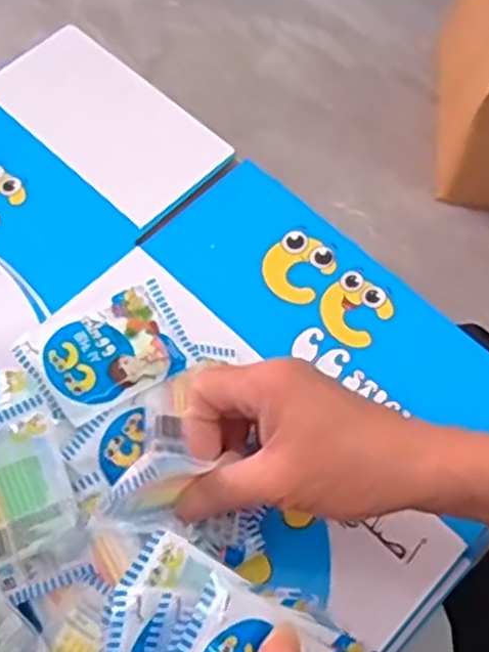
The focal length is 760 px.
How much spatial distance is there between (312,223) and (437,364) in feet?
0.446

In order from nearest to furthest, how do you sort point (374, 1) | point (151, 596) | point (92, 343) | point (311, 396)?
point (151, 596), point (311, 396), point (92, 343), point (374, 1)

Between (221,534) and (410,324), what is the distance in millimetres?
195

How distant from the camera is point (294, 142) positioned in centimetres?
124.7

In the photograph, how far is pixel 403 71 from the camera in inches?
51.44

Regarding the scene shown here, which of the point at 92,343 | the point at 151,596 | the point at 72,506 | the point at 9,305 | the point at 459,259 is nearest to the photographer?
the point at 151,596

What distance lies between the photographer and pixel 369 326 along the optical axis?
524mm

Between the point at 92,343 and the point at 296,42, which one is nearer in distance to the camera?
the point at 92,343

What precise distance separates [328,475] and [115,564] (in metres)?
0.132

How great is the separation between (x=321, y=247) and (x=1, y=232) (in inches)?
9.10

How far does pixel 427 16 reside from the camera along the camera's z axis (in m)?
1.369

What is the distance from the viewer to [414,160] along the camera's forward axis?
1.247 metres

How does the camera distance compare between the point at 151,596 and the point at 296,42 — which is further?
the point at 296,42

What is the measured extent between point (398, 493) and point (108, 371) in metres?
0.186

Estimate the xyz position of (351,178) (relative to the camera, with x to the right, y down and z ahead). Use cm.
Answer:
(17.3, -23.9, 123.6)

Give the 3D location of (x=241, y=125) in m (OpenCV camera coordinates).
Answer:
(-0.004, -0.332, 1.255)

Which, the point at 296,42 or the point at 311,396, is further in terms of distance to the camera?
the point at 296,42

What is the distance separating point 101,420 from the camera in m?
0.440

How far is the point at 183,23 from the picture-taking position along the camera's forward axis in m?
1.327

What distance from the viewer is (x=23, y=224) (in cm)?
55.0

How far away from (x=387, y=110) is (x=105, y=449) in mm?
997

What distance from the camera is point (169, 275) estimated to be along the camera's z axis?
0.532 m

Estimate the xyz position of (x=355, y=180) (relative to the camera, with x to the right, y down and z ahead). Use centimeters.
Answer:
(18.0, -23.5, 123.5)
